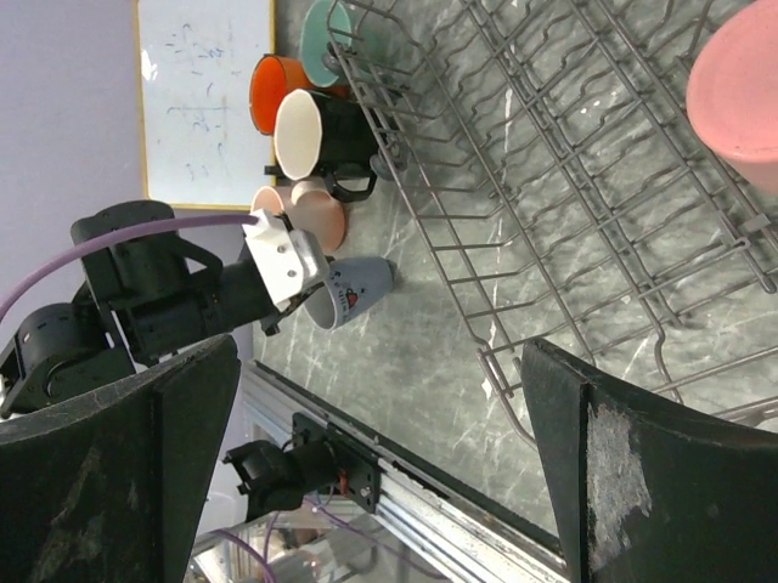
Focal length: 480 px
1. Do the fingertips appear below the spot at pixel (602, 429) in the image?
No
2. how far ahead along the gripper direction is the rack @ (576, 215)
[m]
Approx. 0.201 metres
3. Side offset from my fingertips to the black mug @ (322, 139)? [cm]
Left: 6.6 centimetres
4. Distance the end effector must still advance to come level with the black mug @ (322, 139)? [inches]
Approx. 11.6 inches
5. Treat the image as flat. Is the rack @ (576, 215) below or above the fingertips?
Above
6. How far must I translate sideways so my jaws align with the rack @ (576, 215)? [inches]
Right: 5.6 inches
